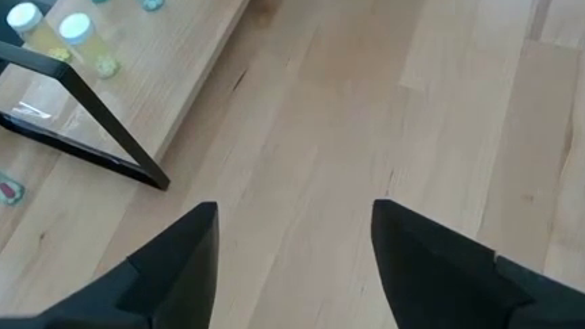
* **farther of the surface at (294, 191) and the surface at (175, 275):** the surface at (294, 191)
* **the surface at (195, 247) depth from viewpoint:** 0.079 meters
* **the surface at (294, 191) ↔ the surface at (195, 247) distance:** 0.303 meters
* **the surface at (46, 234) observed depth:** 0.386 meters
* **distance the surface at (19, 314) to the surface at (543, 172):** 0.450 meters
